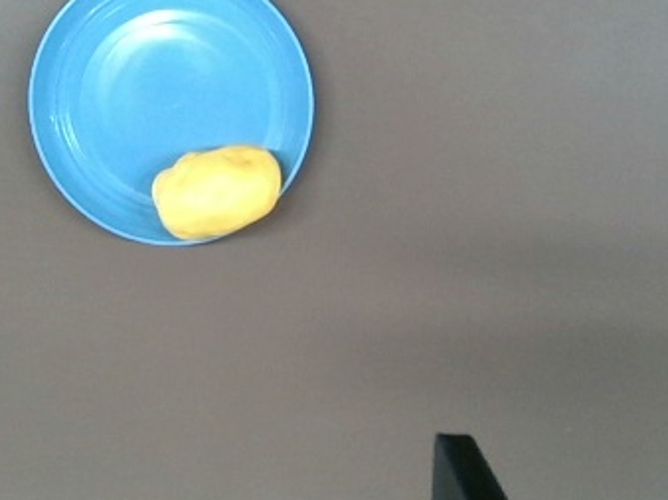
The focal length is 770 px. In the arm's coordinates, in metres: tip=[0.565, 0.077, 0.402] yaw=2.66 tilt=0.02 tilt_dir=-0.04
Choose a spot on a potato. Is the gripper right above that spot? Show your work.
Potato: pixel (218, 190)
Going straight down, the gripper lands at: (252, 192)
Error right in the picture ~ -0.023 m
Error up in the picture ~ 0.001 m
Picture right, in the arm's axes = (cos(yaw), sin(yaw)) = (cos(2.66), sin(2.66)) = (-0.886, 0.463)
Picture up, in the arm's axes = (-sin(yaw), cos(yaw)) = (-0.463, -0.886)
Move = error right * picture right + error up * picture up = -0.023 * (-0.886, 0.463) + 0.001 * (-0.463, -0.886) = (0.020, -0.012) m
New position = tip + move = (0.565, 0.077) + (0.020, -0.012) = (0.585, 0.065) m
Length of the move = sqrt(0.020**2 + (-0.012)**2) = 0.023 m
Lined up (within 0.02 m)? 0.023 >= 0.02, so no
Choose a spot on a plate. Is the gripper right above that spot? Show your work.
Plate: pixel (170, 58)
Going straight down, the gripper lands at: (252, 192)
Error right in the picture ~ -0.060 m
Error up in the picture ~ 0.091 m
Picture right, in the arm's axes = (cos(yaw), sin(yaw)) = (cos(2.66), sin(2.66)) = (-0.886, 0.463)
Picture up, in the arm's axes = (-sin(yaw), cos(yaw)) = (-0.463, -0.886)
Move = error right * picture right + error up * picture up = -0.060 * (-0.886, 0.463) + 0.091 * (-0.463, -0.886) = (0.011, -0.108) m
New position = tip + move = (0.565, 0.077) + (0.011, -0.108) = (0.576, -0.031) m
Length of the move = sqrt(0.011**2 + (-0.108)**2) = 0.109 m
Lined up (within 0.02 m)? 0.109 >= 0.02, so no
